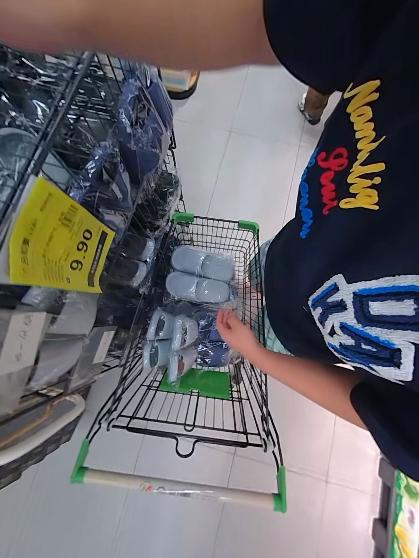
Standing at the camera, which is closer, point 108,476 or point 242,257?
point 108,476

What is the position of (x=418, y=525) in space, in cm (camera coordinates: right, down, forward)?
(111.5, 131.5, 103.2)

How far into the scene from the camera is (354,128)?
0.230 m

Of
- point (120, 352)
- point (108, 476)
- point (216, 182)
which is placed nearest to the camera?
point (108, 476)

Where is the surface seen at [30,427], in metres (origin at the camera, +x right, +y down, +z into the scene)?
(-0.312, 0.260, 0.350)

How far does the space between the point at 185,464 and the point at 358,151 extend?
74.9cm

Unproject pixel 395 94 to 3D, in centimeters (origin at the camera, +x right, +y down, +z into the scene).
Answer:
(16.6, -16.5, 18.5)

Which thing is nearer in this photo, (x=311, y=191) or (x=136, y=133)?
(x=311, y=191)

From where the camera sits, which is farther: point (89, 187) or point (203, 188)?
point (203, 188)

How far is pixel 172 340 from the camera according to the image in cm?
69.3

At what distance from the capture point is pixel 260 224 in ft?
7.392

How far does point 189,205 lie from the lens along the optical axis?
2.147 metres

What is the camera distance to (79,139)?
1.617ft

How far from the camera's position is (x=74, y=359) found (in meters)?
0.441

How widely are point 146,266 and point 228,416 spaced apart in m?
0.581

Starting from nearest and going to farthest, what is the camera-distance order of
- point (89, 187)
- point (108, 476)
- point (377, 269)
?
1. point (377, 269)
2. point (89, 187)
3. point (108, 476)

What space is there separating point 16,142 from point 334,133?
2.111 ft

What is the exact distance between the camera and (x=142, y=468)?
520mm

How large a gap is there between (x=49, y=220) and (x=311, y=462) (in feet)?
6.182

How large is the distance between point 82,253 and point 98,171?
17.3 centimetres

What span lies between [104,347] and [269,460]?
56.0 cm

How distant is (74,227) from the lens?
13.33 inches

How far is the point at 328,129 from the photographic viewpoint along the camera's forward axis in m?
0.258
